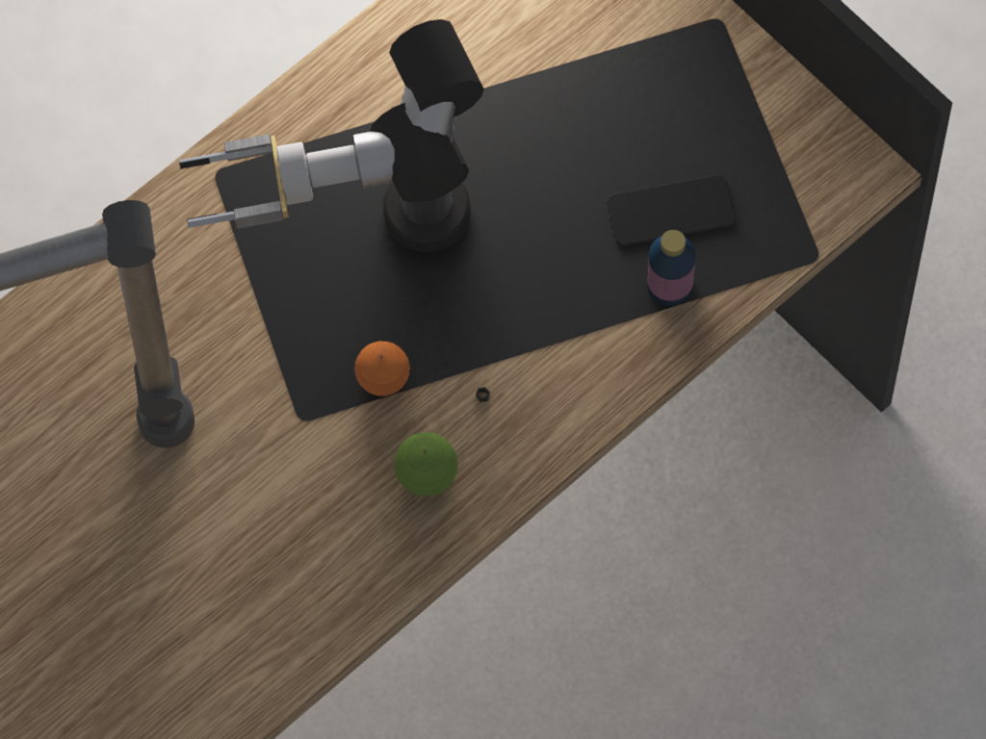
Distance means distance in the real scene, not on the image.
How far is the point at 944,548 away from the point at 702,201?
863 millimetres

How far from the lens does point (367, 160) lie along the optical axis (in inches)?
181.35

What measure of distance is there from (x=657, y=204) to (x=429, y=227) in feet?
0.960

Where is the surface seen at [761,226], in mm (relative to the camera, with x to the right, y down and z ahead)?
(341, -182, 4954)

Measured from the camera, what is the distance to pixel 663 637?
5527 mm

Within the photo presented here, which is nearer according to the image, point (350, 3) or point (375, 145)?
point (375, 145)

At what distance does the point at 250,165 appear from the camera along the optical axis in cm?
499.9

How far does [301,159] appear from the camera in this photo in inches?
181.26

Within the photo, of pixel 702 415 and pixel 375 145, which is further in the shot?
pixel 702 415

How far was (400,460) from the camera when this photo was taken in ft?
15.639

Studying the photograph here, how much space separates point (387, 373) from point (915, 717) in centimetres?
109.1

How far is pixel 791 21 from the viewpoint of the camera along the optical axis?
4.985m

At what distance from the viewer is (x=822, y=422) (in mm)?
5658

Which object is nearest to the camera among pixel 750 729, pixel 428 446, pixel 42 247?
pixel 42 247

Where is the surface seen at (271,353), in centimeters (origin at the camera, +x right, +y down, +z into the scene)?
(-27.8, -2.0, 489.2)

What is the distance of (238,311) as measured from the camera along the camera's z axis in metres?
4.917

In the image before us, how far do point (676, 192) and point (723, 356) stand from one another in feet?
2.533
